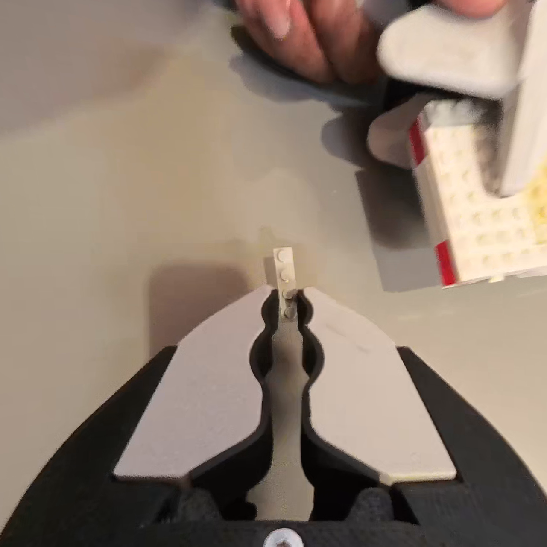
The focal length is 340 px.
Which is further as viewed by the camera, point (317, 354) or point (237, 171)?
point (237, 171)

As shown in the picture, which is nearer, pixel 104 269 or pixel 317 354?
pixel 317 354

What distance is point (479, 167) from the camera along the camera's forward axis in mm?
125

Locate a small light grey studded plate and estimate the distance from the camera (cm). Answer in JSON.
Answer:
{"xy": [284, 276], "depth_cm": 14.4}

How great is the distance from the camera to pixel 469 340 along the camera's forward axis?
0.568ft

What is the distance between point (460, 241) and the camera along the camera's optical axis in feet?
0.393

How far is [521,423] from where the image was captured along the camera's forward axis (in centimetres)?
16.2

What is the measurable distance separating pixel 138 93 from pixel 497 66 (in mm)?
166

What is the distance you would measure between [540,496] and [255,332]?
73 mm

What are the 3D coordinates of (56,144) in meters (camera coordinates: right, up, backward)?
(-0.106, 0.062, -0.185)

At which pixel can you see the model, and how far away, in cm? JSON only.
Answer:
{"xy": [502, 222], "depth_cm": 12.2}

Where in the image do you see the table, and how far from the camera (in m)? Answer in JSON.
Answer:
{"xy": [81, 178], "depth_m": 0.181}

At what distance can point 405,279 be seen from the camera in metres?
0.180

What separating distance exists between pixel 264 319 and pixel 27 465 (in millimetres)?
125

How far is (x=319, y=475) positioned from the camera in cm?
6.8

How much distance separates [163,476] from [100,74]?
0.678 ft

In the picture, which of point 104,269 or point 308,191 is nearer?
point 104,269

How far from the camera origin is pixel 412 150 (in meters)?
0.140

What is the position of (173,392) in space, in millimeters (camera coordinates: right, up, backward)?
(-23, -29, -80)

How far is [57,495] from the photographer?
0.192 feet
